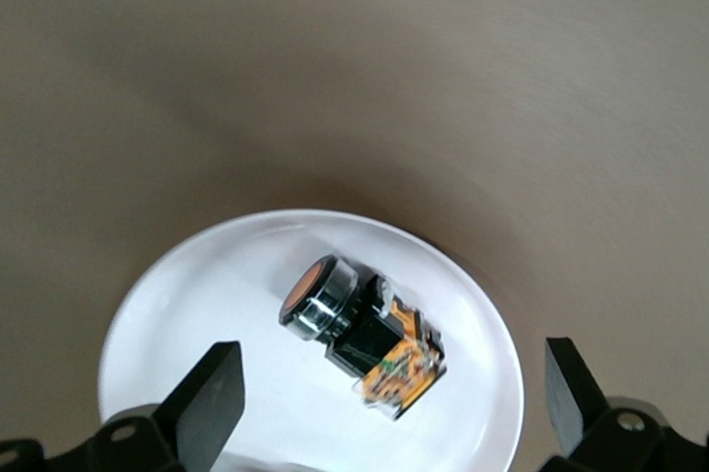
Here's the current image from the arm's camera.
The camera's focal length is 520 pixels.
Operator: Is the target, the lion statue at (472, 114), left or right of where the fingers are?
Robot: I can't tell, because I don't see any lion statue.
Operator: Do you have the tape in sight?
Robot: nope
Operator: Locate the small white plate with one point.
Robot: (186, 334)
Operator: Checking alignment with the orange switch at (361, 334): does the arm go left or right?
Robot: From what I can see, left.
